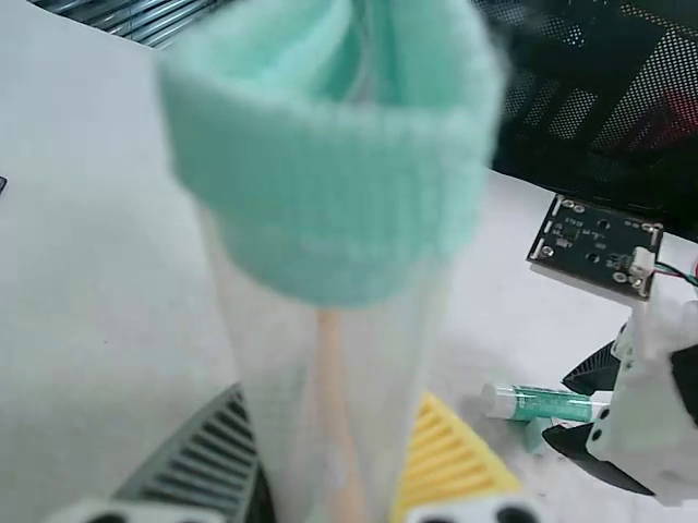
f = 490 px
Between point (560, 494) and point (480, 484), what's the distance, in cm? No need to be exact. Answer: 19
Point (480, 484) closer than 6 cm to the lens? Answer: No.
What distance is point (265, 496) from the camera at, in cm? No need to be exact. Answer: 10
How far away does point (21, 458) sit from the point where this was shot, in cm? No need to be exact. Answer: 21
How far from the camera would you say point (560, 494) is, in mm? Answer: 256
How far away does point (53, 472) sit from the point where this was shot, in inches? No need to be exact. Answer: 8
